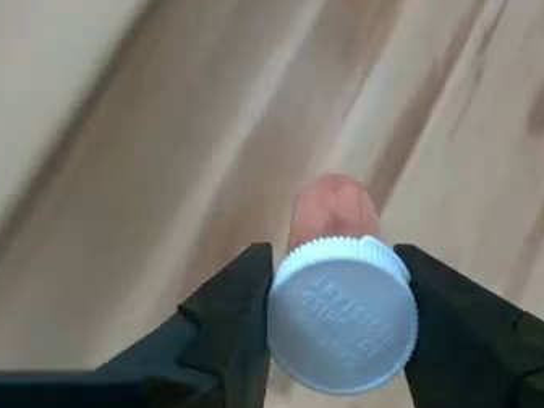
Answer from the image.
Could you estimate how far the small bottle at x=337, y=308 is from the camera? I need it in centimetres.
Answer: 8.7
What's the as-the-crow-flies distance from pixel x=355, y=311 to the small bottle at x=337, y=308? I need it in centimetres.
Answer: 0.3
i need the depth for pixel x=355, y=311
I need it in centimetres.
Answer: 8.7
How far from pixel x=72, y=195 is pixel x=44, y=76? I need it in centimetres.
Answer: 6.3
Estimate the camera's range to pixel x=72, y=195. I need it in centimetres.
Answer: 28.2
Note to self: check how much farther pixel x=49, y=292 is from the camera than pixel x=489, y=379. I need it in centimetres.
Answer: 22.5
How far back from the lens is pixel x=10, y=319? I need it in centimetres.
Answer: 26.6
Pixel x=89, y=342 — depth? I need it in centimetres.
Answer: 29.7
